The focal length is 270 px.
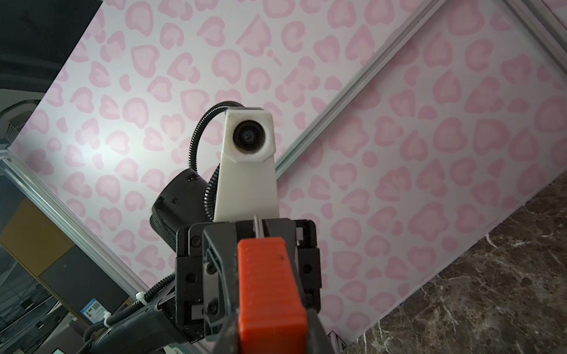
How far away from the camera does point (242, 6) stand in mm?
586

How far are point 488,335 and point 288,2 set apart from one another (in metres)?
0.67

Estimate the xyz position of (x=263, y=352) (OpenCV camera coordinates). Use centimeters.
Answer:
(-0.6, 4.7, 7.7)

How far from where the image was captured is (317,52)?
1.945ft

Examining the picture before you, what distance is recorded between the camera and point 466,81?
0.58 meters

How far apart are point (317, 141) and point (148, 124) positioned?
1.363ft

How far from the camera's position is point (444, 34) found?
1.855 ft

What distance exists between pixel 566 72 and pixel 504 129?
0.13m

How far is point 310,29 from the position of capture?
58.5cm

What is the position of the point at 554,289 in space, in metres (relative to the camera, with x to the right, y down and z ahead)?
(0.387, 0.151, 0.408)

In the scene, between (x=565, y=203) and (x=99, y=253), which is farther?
(x=99, y=253)

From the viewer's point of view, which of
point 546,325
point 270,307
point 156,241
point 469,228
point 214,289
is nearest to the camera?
point 270,307

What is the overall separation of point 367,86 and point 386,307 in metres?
0.51

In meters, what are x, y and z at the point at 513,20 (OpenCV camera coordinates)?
(0.450, -0.289, 0.549)

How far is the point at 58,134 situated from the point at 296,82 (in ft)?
2.02

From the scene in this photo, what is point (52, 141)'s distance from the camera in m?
0.66

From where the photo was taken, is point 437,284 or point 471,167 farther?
point 471,167

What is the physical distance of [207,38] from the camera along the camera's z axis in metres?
0.60

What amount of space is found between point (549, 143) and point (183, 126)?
80.2 centimetres

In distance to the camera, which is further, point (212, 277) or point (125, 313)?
point (125, 313)

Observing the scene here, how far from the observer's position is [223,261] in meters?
0.13

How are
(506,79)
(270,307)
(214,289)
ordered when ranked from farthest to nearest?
(506,79) > (214,289) > (270,307)

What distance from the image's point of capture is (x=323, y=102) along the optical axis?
610mm
